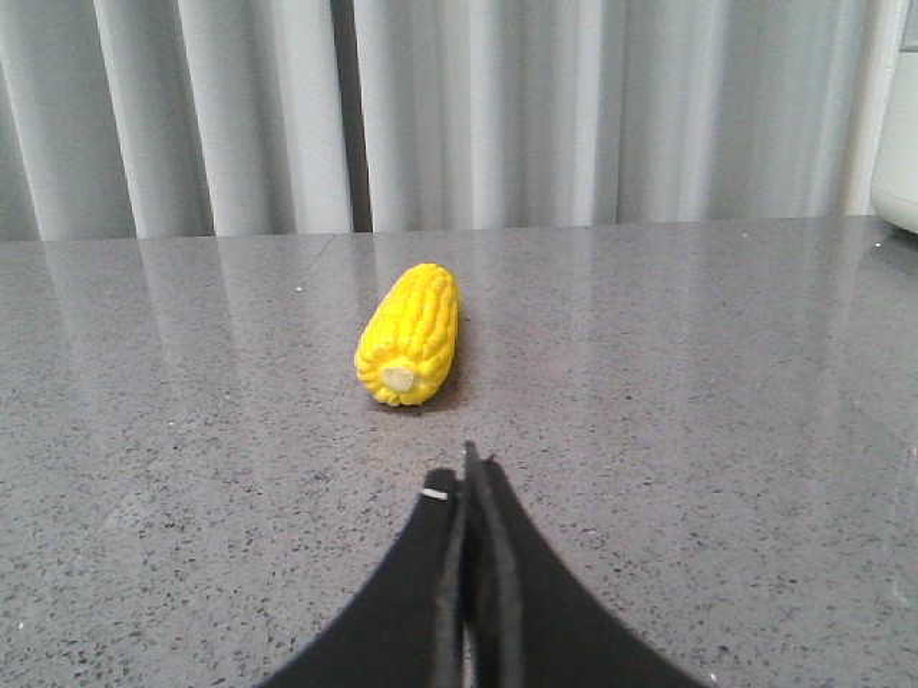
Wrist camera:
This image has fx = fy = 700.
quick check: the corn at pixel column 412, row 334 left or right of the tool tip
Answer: Left.
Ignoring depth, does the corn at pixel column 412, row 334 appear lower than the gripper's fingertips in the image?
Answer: No.
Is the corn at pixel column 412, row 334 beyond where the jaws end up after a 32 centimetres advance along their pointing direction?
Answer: No.
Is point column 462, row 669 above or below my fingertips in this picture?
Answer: Below.
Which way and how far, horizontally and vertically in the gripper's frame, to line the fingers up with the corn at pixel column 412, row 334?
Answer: 2.7 centimetres left, 6.2 centimetres down.
